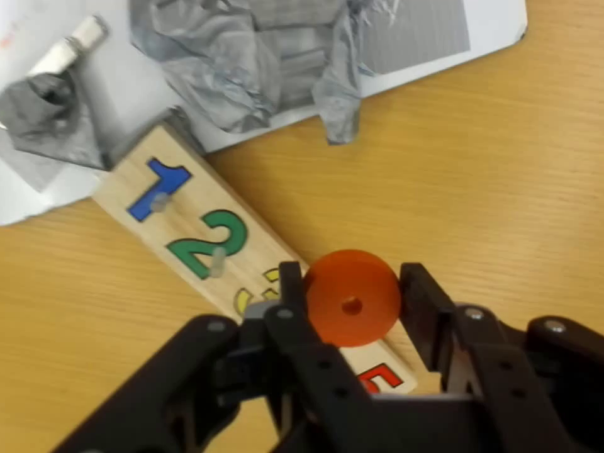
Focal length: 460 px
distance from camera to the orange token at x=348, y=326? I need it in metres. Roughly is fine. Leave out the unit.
0.17
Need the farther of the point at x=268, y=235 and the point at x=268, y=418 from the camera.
point at x=268, y=418
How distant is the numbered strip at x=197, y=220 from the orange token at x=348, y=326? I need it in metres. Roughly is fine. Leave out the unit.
0.10
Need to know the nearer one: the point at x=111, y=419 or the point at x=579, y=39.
point at x=111, y=419
